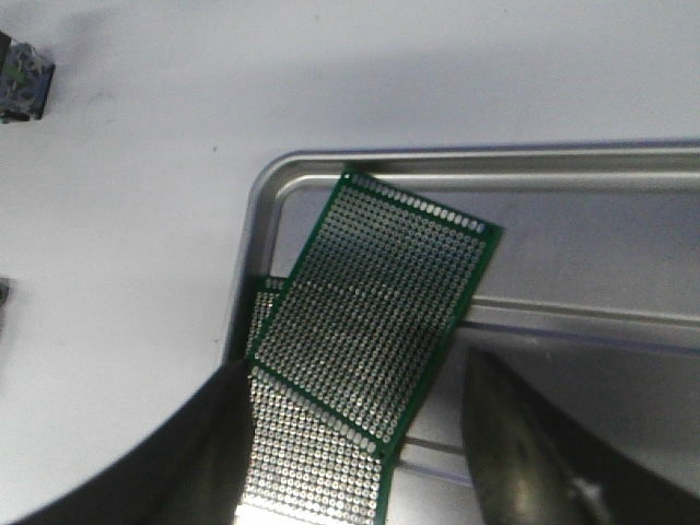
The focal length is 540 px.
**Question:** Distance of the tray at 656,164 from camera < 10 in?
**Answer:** yes

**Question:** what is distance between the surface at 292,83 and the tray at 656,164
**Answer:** That's roughly 5.4 in.

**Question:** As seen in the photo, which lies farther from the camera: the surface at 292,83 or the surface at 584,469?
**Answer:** The surface at 292,83 is the more distant one.

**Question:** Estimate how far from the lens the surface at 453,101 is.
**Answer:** It's roughly 7.7 in from the lens.

